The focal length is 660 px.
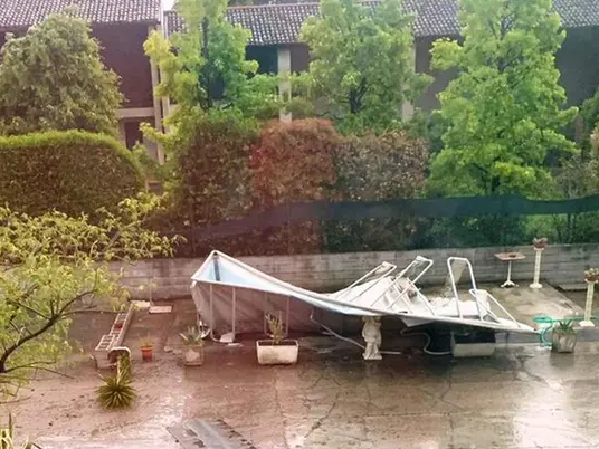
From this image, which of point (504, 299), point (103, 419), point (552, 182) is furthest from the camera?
point (552, 182)

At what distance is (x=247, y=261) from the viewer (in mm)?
12192

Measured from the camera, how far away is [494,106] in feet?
41.6

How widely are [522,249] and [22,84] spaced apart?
11615 mm

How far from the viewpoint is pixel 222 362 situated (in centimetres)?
930

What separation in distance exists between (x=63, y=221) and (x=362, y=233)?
7060mm

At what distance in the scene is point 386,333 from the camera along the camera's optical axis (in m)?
10.2

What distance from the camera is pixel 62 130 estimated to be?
1552 centimetres

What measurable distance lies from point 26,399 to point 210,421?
235cm

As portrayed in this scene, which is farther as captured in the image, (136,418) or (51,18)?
(51,18)

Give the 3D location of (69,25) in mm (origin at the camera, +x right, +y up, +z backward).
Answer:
(-5472, 4759, -15452)

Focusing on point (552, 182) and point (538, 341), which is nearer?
point (538, 341)

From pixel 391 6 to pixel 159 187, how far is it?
7190mm

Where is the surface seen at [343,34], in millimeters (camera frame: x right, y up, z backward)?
(890, 3885, -13630)

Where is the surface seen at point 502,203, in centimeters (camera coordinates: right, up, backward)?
(370, 38, -1248)

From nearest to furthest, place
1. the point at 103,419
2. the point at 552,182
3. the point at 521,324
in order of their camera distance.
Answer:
the point at 103,419 < the point at 521,324 < the point at 552,182

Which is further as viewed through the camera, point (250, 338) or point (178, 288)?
point (178, 288)

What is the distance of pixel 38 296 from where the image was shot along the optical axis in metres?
5.65

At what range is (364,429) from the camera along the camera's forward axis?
7552 mm

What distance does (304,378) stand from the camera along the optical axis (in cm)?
885

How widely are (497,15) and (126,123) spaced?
13.1 metres

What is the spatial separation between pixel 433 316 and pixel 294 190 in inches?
157

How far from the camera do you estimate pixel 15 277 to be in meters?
5.73
